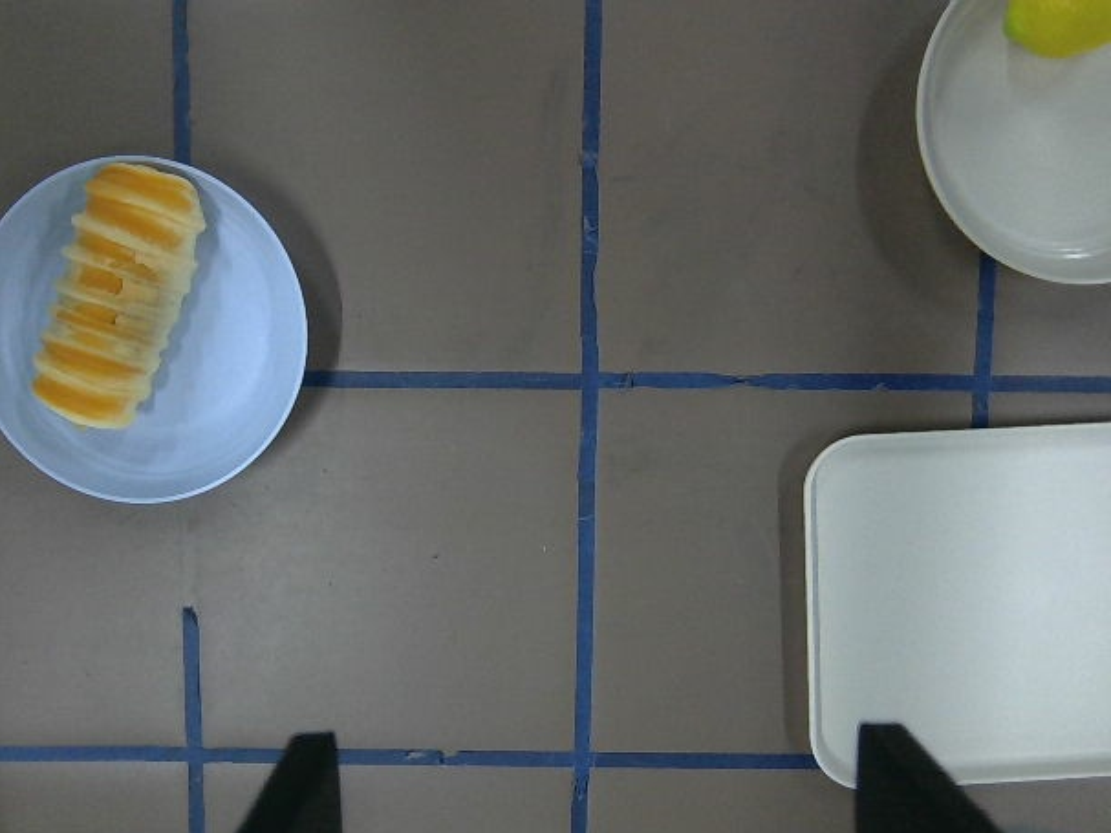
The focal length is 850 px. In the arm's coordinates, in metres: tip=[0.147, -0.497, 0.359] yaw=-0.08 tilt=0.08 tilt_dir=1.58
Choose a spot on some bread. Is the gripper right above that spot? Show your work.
Bread: pixel (125, 284)
Spot straight below the gripper: (555, 516)
Gap right in the image ≈ -0.238 m
Gap up in the image ≈ 0.139 m
Image right, in the arm's axes = (cos(yaw), sin(yaw)) = (cos(-0.08), sin(-0.08)) = (0.997, -0.080)
Image up, in the arm's axes = (-sin(yaw), cos(yaw)) = (0.080, 0.997)
Move = gap right × image right + gap up × image up = -0.238 × (0.997, -0.080) + 0.139 × (0.080, 0.997) = (-0.226, 0.158) m
Target = tip + move = (0.147, -0.497) + (-0.226, 0.158) = (-0.079, -0.339) m
Length of the move = √((-0.226)² + 0.158²) = 0.276 m
Lined up (within 0.02 m)? 0.276 ≥ 0.02, so no
